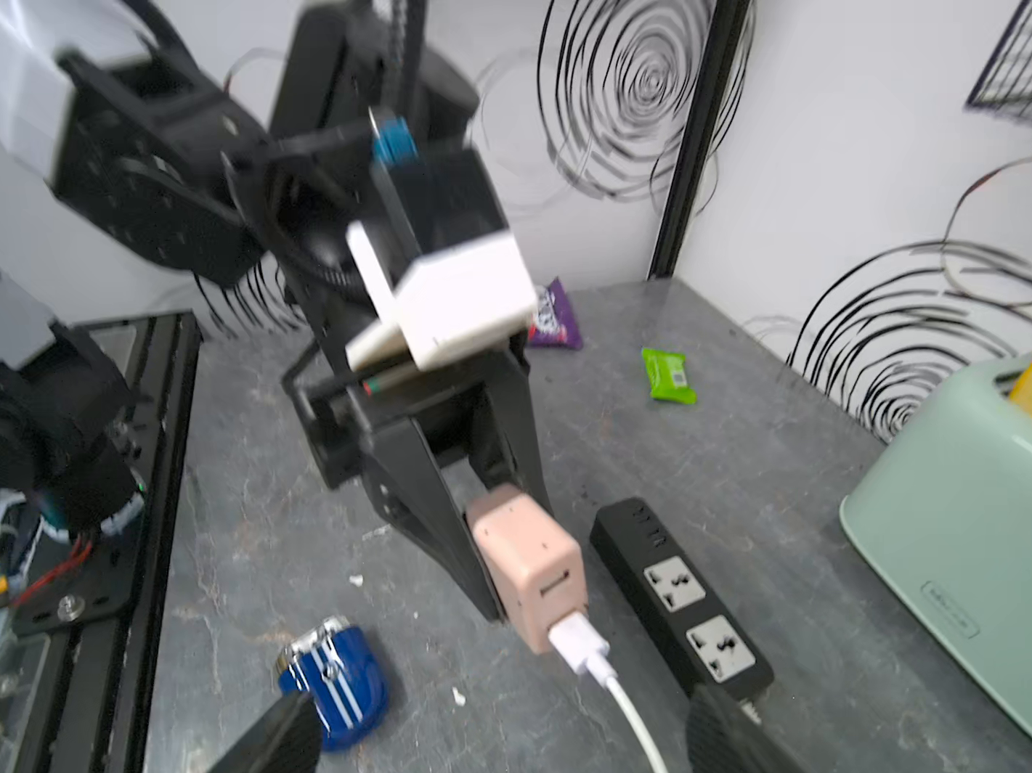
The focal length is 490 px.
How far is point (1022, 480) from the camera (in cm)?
30.0
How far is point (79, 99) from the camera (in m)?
0.181
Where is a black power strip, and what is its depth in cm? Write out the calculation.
Location: (705, 645)
Edge pixels: (644, 627), (707, 581)
Size in the image = √((707 − 644)² + (627 − 581)²) = 78 px
True size ≈ 5.8 cm
Depth = focal length × true size / size in the image = 490 × 5.8 / 78 = 36.4 cm
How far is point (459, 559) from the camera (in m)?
0.179
